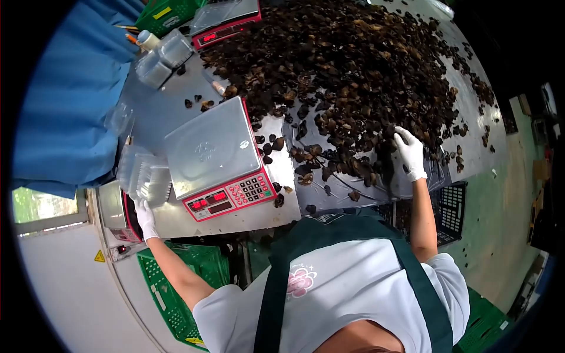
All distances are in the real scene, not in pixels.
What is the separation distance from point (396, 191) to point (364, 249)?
35.6 cm

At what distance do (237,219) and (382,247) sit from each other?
0.449 metres

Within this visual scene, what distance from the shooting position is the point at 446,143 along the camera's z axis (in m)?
0.470

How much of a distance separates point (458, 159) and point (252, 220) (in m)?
0.797

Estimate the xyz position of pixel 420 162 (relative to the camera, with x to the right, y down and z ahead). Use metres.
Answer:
(0.324, -0.045, 0.359)

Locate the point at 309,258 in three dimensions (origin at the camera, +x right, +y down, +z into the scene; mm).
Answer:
(31, 115, 251)

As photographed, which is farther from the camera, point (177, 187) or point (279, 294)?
point (177, 187)

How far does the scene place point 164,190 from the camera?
0.544 meters

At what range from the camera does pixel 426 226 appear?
324 mm

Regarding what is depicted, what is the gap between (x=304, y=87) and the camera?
0.519 m

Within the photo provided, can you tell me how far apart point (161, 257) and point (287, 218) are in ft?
1.279

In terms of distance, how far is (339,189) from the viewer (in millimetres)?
528

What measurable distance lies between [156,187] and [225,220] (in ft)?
0.897

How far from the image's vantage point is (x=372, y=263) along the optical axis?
225 millimetres

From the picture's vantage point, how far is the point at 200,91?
0.566 meters

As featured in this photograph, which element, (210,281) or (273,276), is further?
(210,281)

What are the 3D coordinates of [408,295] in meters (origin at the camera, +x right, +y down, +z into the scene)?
(0.153, 0.147, 0.157)

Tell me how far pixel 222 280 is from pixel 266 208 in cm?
45.0

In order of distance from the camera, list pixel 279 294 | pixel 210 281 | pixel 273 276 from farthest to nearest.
1. pixel 210 281
2. pixel 273 276
3. pixel 279 294

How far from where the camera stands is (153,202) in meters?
0.500

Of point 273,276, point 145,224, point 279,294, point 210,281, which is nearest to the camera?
point 279,294

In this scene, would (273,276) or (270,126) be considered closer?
(273,276)

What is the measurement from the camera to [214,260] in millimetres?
672
